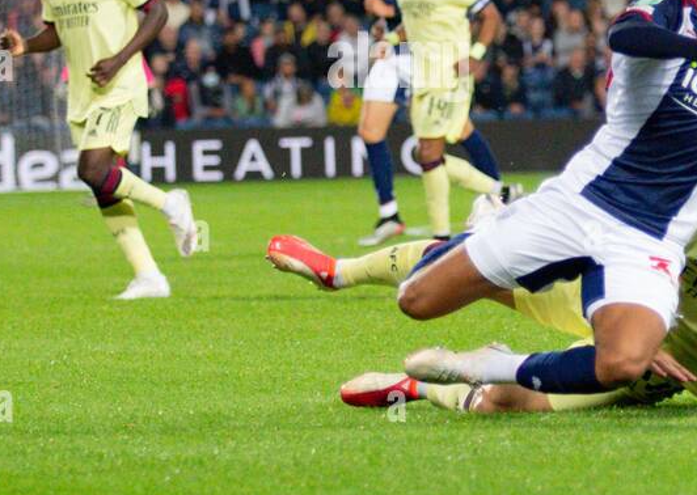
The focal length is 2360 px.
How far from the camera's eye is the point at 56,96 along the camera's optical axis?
28.1 metres

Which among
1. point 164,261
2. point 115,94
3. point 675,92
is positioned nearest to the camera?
point 675,92

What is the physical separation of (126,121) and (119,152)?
22cm

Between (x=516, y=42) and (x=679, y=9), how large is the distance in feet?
70.6

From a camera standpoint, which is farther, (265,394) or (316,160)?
(316,160)

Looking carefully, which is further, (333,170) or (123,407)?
(333,170)

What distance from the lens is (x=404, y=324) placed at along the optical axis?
40.6 feet

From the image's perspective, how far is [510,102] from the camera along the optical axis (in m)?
29.6

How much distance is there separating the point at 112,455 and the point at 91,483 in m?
0.62

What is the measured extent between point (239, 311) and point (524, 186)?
12628mm

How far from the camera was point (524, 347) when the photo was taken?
1140 centimetres

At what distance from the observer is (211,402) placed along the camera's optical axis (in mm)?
9463

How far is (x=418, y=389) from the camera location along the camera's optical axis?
9090 mm

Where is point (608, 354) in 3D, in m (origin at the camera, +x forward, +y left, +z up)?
(8.21, -0.90, -0.37)

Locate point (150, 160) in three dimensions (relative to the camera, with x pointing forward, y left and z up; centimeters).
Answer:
(2816, 236, 104)

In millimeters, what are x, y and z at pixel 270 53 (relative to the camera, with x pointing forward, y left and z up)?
(29333, 971, 2421)

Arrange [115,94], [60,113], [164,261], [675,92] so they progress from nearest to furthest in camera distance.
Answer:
[675,92] → [115,94] → [164,261] → [60,113]

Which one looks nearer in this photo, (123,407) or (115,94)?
(123,407)

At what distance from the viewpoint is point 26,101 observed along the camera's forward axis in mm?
28082

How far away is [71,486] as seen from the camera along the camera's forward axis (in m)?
7.46

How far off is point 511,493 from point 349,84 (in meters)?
22.6

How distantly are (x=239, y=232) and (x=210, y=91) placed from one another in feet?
29.4

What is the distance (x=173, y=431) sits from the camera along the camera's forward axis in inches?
341
